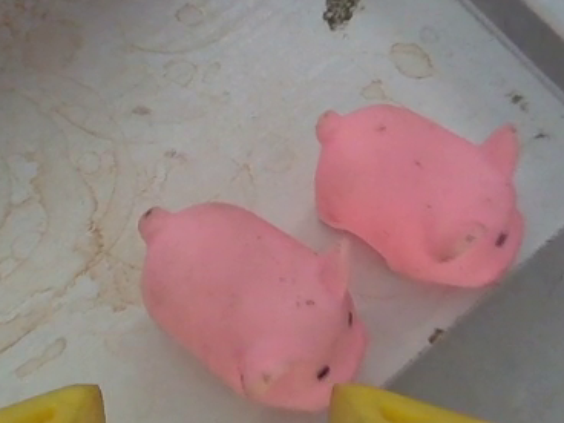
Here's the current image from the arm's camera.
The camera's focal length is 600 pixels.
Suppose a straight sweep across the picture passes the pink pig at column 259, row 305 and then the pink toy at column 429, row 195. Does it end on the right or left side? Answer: Right
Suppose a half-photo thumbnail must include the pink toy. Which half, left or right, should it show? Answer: Right
